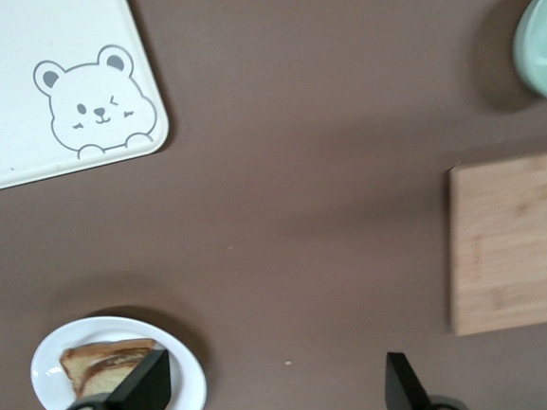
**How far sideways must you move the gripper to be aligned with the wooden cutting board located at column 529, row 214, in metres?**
0.29 to the right

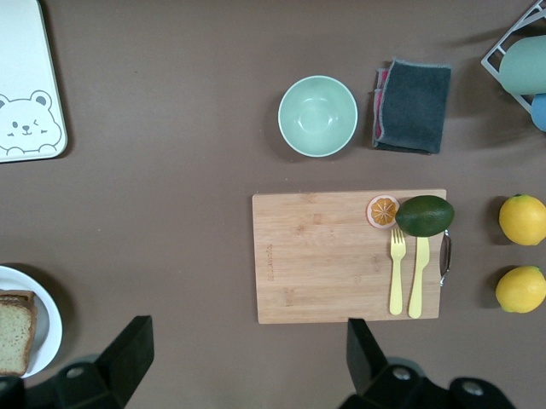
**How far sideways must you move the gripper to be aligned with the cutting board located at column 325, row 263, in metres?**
0.10 to the right

